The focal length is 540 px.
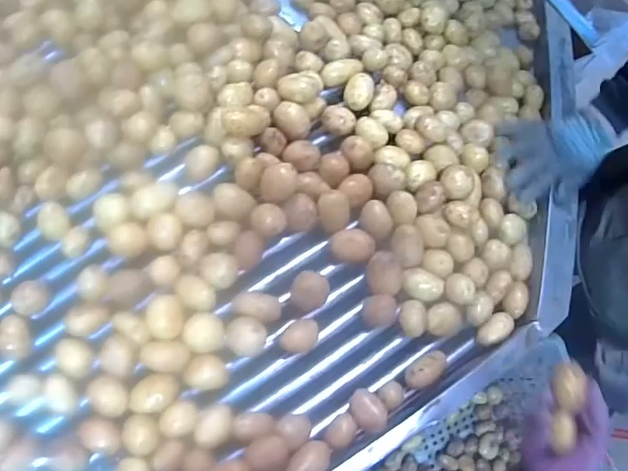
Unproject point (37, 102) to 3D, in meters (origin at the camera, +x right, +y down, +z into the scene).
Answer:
(-0.298, -0.164, 0.538)

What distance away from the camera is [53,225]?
1.772 feet

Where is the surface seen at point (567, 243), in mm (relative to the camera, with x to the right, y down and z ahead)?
(338, -6, 658)

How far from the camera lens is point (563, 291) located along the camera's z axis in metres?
0.639

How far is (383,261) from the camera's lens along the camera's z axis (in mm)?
605

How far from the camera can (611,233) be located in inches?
27.09

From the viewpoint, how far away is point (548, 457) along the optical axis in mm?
479

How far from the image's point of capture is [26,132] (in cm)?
53.2

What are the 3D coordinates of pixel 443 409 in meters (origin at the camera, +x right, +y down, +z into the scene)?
(0.146, 0.178, 0.546)

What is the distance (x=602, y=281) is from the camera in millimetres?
671

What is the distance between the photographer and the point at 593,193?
0.692m

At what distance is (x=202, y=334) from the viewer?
53.3 cm
